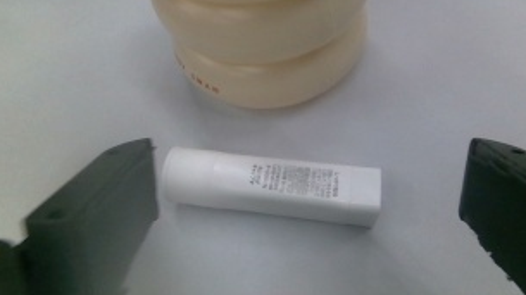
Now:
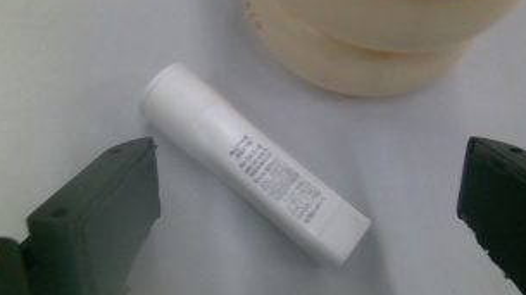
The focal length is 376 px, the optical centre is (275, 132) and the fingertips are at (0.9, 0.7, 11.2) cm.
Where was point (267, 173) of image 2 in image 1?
[286, 180]
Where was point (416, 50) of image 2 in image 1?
[331, 37]
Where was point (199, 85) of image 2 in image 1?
[198, 154]
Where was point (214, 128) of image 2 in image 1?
[229, 174]
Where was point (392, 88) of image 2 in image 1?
[335, 76]
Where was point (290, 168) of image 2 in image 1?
[300, 167]
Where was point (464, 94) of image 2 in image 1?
[390, 54]
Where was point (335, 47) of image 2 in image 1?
[277, 70]
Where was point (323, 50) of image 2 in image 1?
[270, 78]
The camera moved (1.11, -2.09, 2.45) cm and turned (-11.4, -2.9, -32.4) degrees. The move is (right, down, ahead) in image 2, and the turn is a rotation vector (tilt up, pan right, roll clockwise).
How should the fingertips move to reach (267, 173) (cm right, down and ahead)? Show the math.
In image 1: (286, 180)
Lens distortion: small
Without the rotation = (286, 180) rotated by (11.4, 2.9, 32.4) degrees = (297, 112)
Shift in y = 112 - 173 = -61 px
Pixels from centre = 112 - 132 = -20 px
Depth = (focal length * move down - pixels from centre * move ahead) / shift = (376 * (-2.09) - (-20) * 2.45) / (-61) = (-785.84 - (-49)) / (-61) = -736.84 / (-61) = 12.1 cm
Right of the camera = (x - centre x) * depth / focal length = (267 - 275) * 12.1 / 376 = -0.3 cm
Down from the camera = (y - centre y) * depth / focal length = (173 - 132) * 12.1 / 376 = 1.3 cm
Offset = (right, down, depth) - fingertips = (-0.3, 1.3, 12.1) - (0.9, 0.7, 11.2) = (-1.2, 0.6, 0.9) cm
Would the fingertips close on that exact spot? maybe
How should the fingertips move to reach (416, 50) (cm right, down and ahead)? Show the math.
In image 1: (331, 37)
Lens distortion: small
Without the rotation = (331, 37) rotated by (11.4, 2.9, 32.4) degrees = (421, 10)
Shift in y = 10 - 50 = -40 px
Pixels from centre = 10 - 132 = -122 px
Depth = (focal length * move down - pixels from centre * move ahead) / shift = (376 * (-2.09) - (-122) * 2.45) / (-40) = (-785.84 - (-298.9)) / (-40) = -486.94 / (-40) = 12.2 cm
Right of the camera = (x - centre x) * depth / focal length = (416 - 275) * 12.2 / 376 = 4.6 cm
Down from the camera = (y - centre y) * depth / focal length = (50 - 132) * 12.2 / 376 = -2.7 cm
Offset = (right, down, depth) - fingertips = (4.6, -2.7, 12.2) - (0.9, 0.7, 11.2) = (3.7, -3.4, 1.0) cm
Would the fingertips close on that exact spot? no
